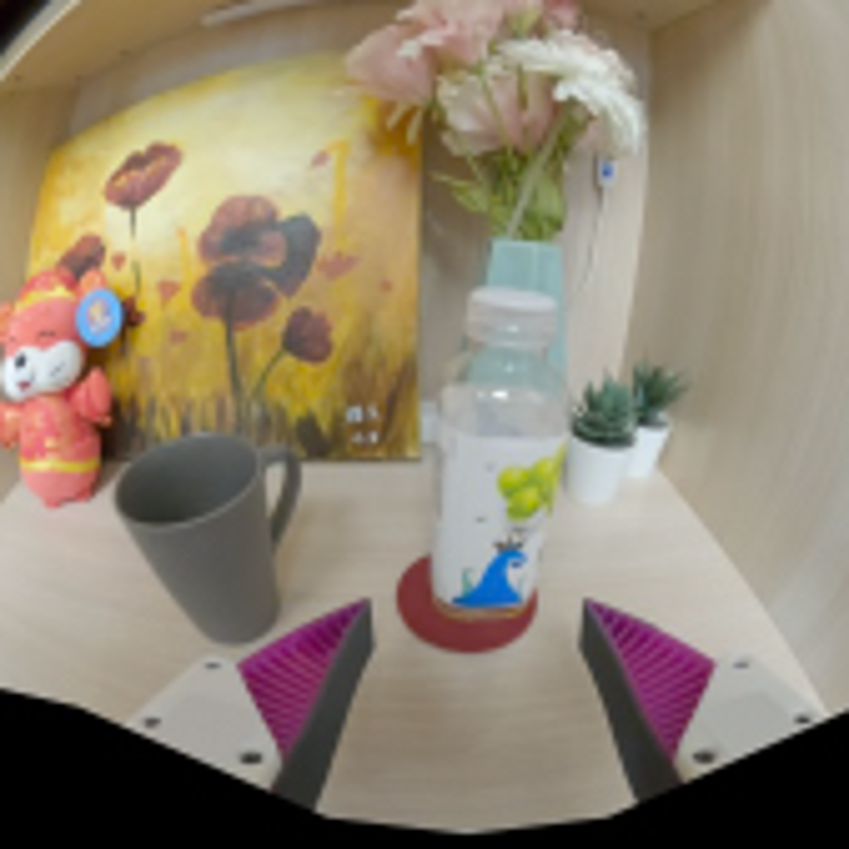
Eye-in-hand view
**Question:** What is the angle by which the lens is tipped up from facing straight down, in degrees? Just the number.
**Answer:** 63

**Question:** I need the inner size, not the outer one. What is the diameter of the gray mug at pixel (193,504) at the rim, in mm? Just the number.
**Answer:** 84

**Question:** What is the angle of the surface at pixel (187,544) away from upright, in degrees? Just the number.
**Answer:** 8

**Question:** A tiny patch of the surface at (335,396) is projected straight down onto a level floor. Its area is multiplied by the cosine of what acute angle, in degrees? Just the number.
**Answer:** 79

